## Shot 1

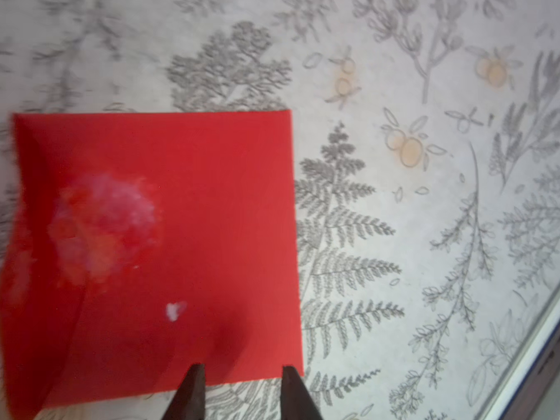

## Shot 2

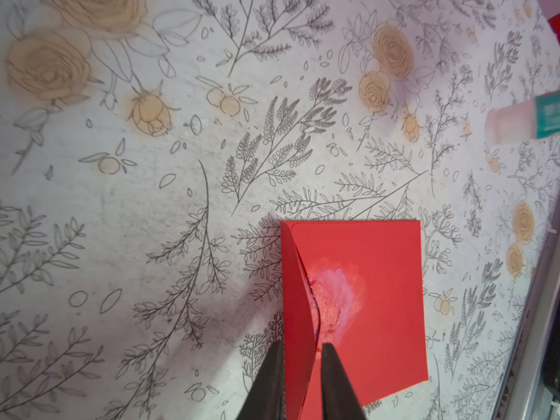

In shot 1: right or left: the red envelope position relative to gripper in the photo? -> left
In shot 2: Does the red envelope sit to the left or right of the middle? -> right
